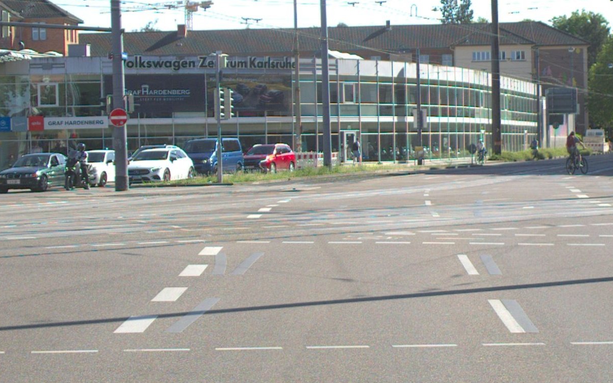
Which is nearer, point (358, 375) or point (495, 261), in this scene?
point (358, 375)

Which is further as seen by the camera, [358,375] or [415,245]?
[415,245]

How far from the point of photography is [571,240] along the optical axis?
85.2ft

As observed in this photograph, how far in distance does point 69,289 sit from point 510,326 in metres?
5.67

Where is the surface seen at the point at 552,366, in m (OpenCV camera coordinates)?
(1.76, 1.24, 12.37)

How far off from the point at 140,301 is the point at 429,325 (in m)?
3.73

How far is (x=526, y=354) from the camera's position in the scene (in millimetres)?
13065

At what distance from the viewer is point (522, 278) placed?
20.1 m

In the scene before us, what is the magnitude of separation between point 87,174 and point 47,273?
137 feet

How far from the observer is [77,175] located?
62.3 meters

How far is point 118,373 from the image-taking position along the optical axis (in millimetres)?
12075

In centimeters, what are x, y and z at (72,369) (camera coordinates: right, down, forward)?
(-166, 125, 1234)

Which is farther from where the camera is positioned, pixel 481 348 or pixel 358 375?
pixel 481 348

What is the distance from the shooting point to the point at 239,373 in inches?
470

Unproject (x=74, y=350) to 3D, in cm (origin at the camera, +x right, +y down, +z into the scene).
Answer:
(-179, 123, 1347)

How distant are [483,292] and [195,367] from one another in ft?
21.6

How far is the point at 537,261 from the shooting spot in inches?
883

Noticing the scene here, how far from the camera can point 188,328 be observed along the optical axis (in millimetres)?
15130

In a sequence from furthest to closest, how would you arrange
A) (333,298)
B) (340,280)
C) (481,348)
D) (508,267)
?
1. (508,267)
2. (340,280)
3. (333,298)
4. (481,348)

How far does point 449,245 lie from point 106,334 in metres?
10.9

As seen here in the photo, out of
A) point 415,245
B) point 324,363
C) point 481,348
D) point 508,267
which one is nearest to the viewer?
point 324,363

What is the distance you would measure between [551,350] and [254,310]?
4.00 m

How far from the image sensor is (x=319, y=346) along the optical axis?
13739mm
